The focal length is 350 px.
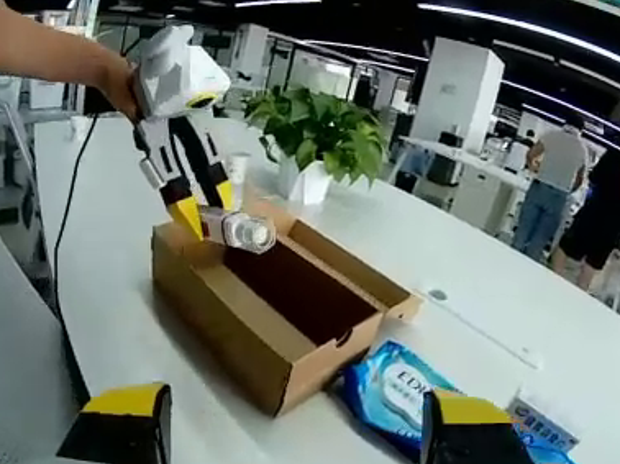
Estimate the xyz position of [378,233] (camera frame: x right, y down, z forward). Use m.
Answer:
(0.171, 0.005, 0.862)

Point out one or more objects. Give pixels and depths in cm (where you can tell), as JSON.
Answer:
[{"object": "bottle", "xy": [246, 232], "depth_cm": 30.0}, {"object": "box", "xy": [266, 335]}, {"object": "potted plant", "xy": [325, 136], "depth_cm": 81.3}]

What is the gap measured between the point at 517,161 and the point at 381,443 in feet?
18.007

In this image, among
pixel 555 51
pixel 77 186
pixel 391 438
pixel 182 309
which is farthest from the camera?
pixel 555 51

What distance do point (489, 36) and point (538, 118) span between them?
1769mm

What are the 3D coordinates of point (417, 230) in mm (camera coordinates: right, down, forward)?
(307, -4, 957)

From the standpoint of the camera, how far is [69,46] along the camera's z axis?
250mm

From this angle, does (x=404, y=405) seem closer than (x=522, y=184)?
Yes

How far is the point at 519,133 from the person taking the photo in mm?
5181

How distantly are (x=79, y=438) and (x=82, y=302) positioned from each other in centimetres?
41.1

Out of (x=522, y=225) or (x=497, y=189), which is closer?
(x=522, y=225)

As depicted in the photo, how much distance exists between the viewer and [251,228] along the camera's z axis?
300 mm

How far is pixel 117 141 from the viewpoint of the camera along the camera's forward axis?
1.085 m

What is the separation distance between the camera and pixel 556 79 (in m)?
4.448

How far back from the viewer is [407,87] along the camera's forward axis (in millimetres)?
5545

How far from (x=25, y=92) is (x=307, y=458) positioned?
7.944 ft

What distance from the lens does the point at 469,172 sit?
121.98 inches

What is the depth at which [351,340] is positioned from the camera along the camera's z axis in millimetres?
359
